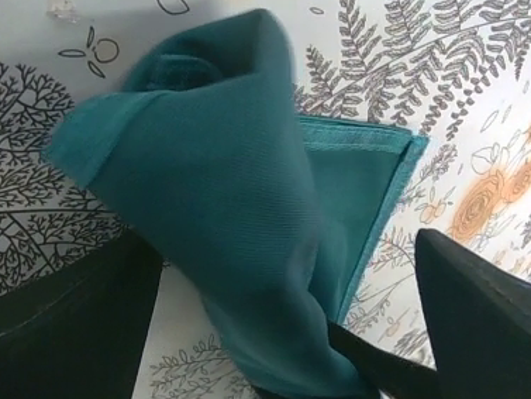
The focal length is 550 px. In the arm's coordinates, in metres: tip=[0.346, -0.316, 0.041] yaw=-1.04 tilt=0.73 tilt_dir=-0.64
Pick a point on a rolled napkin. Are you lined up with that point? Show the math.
Rolled napkin: pixel (230, 182)
Spot straight below the gripper: (233, 197)
Gap right in the picture ~ -0.024 m
Gap up in the picture ~ 0.037 m
Picture right, in the arm's axes = (cos(yaw), sin(yaw)) = (cos(-1.04), sin(-1.04)) = (0.506, -0.862)
Picture up, in the arm's axes = (-sin(yaw), cos(yaw)) = (0.862, 0.506)
Move = gap right * picture right + gap up * picture up = -0.024 * (0.506, -0.862) + 0.037 * (0.862, 0.506) = (0.020, 0.039) m
New position = tip + move = (0.346, -0.316) + (0.020, 0.039) = (0.366, -0.277) m
Length of the move = sqrt(0.020**2 + 0.039**2) = 0.044 m
Lined up (within 0.02 m)? 0.044 >= 0.02, so no
